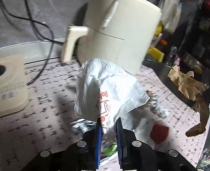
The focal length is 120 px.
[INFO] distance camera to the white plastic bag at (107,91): 4 inches.
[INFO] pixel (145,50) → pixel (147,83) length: 5 inches.
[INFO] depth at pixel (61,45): 16 inches.
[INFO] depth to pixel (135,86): 5 inches.
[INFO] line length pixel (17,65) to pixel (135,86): 12 inches.
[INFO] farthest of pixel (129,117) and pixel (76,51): Pixel (76,51).
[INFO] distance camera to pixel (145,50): 14 inches.
